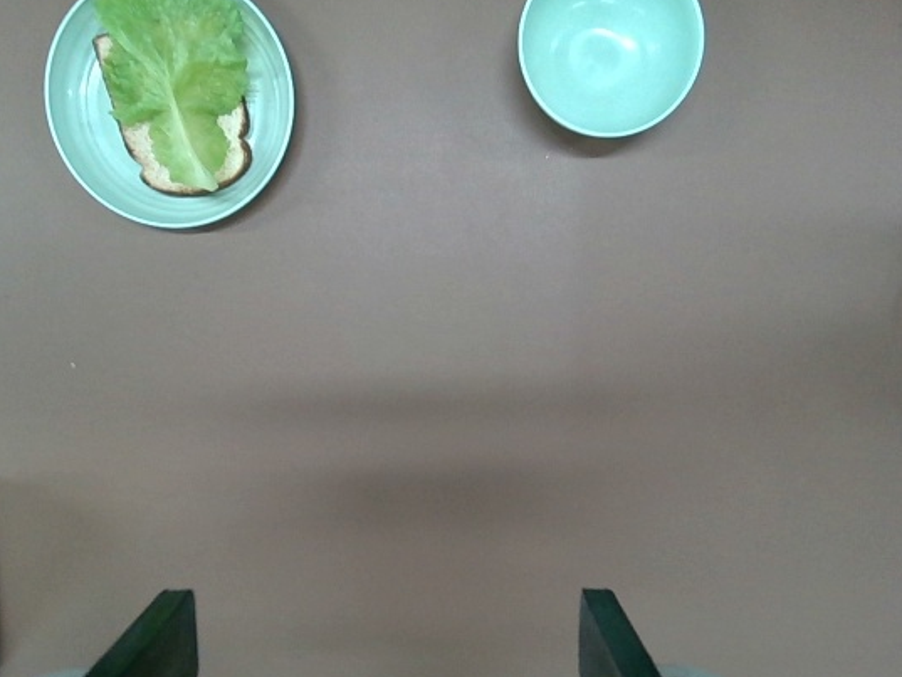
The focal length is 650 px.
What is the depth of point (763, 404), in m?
0.553
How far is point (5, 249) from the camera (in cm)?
55.5
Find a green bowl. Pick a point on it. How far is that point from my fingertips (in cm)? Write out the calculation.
Where the fingertips would meet: at (389, 604), depth ≈ 16.4 cm
Green bowl: at (613, 24), depth ≈ 50.3 cm
Forward = object depth - fingertip depth = 50.3 - 16.4 = 33.9 cm
Right of the fingertips ≈ 15.3 cm
Down from the fingertips ≈ -32.2 cm
Distance = √(forward² + right² + down²) = √(33.9² + 15.3² + (-32.2)²) = 49.2 cm
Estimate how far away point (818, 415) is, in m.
0.553
